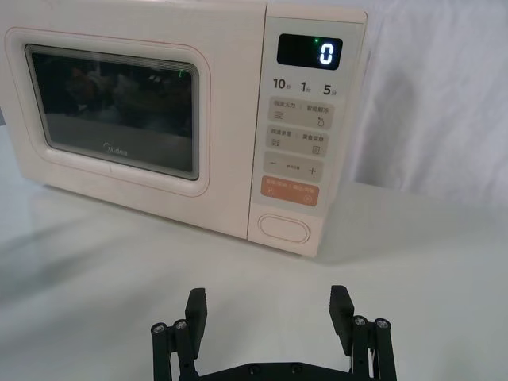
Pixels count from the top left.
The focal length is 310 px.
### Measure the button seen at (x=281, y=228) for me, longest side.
5.6 cm

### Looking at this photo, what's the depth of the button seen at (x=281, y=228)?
34.0 cm

